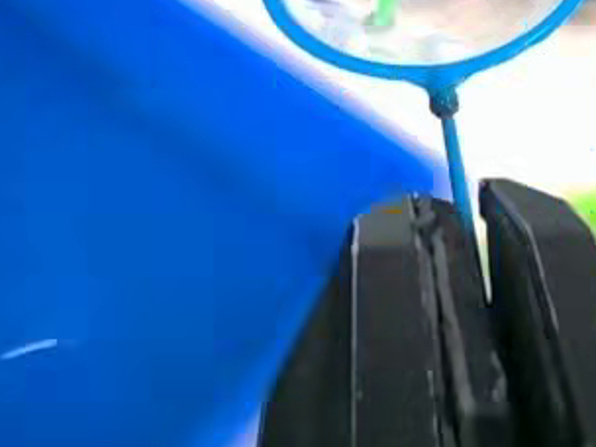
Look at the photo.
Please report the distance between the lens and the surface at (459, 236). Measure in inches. Approx. 3.1 in.
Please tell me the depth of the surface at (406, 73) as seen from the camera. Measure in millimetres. Approx. 159 mm.
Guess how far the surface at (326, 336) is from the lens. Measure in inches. Approx. 2.7 in.
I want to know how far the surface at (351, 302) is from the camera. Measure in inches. Approx. 2.7 in.
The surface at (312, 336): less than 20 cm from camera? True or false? True.
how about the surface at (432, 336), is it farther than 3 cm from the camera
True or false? True.
